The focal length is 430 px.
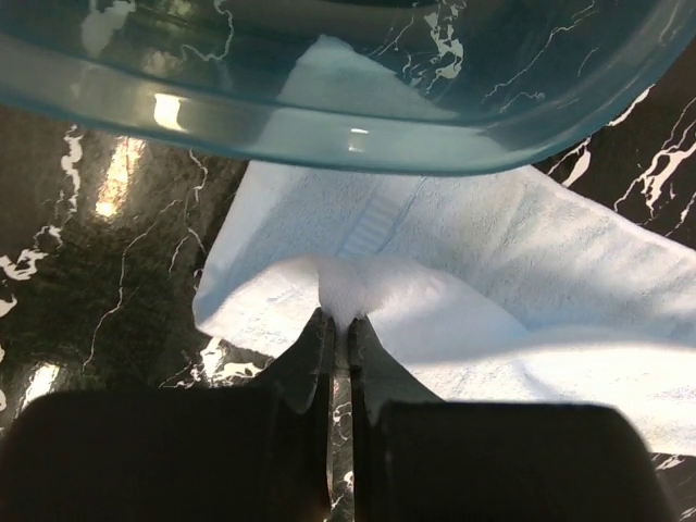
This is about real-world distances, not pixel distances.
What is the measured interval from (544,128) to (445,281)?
126 mm

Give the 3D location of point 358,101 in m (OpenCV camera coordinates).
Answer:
(0.004, -0.072, 0.186)

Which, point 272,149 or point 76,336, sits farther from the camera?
point 76,336

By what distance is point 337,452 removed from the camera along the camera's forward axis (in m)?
0.339

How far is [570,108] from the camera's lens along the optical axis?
5.40 inches

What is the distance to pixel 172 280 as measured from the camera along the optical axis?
0.762 feet

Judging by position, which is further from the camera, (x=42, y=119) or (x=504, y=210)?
(x=504, y=210)

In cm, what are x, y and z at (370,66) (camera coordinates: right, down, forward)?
(0.9, -8.9, 18.9)

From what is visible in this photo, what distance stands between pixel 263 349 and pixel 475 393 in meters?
0.158

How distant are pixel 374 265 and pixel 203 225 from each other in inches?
3.61

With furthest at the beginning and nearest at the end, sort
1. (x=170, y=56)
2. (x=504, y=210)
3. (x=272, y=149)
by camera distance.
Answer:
(x=504, y=210)
(x=170, y=56)
(x=272, y=149)

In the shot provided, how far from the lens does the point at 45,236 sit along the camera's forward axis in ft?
0.682

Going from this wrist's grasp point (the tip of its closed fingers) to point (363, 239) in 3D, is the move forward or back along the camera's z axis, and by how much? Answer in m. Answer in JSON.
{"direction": "forward", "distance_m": 0.080}

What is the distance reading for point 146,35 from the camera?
0.562 ft

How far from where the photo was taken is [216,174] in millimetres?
206

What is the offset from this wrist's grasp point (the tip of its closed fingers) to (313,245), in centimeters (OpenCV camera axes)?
(-1.6, -2.9, 6.5)

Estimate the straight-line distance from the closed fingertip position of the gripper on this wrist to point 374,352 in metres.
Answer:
0.049

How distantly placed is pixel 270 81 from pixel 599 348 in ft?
0.920

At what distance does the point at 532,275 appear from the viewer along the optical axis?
266 mm

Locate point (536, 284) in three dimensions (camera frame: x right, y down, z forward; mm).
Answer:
(120, 12, 270)

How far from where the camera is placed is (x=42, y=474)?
3.0 cm

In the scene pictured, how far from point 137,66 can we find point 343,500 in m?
0.367

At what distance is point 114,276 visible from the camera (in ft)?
0.740

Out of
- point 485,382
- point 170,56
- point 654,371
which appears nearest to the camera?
point 170,56

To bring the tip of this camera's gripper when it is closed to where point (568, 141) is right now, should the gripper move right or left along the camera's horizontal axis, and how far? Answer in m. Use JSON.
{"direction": "right", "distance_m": 0.075}

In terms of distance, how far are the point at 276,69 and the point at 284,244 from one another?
7.9 centimetres

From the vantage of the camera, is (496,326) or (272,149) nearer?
(272,149)
